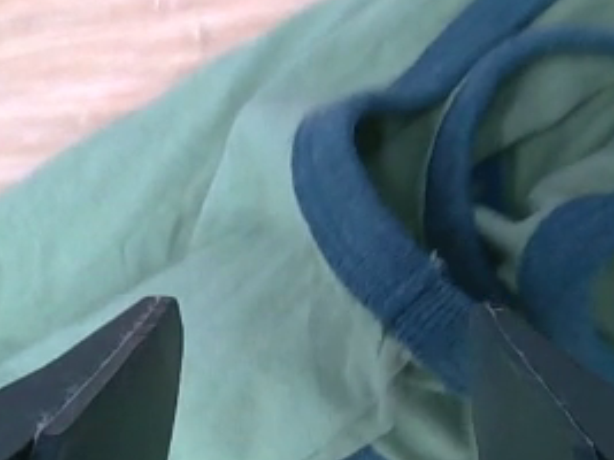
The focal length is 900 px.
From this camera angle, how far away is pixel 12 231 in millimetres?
307

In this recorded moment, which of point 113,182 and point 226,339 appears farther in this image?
point 113,182

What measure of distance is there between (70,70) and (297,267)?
0.134m

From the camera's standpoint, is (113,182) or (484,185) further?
(113,182)

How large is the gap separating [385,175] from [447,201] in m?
0.020

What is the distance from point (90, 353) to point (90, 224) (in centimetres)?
18.4

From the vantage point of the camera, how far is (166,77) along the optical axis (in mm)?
290

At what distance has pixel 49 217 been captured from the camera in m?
0.301

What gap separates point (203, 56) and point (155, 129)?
0.091 feet

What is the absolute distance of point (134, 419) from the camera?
119mm

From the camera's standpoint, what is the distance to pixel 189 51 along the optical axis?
11.30 inches

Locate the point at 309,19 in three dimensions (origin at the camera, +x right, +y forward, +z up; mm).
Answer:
(1, 261, 61)

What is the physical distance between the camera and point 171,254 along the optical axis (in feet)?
0.914

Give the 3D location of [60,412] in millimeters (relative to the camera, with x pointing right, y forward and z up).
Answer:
(-26, 96, -19)

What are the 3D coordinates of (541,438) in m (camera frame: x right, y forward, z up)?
(0.026, 0.099, -0.023)

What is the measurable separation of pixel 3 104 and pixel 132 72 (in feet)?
0.198

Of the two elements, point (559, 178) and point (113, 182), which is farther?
point (113, 182)

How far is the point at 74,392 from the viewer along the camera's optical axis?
103 millimetres

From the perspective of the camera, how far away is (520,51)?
0.696ft

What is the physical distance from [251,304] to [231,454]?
0.037 m

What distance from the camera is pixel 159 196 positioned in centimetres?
28.5
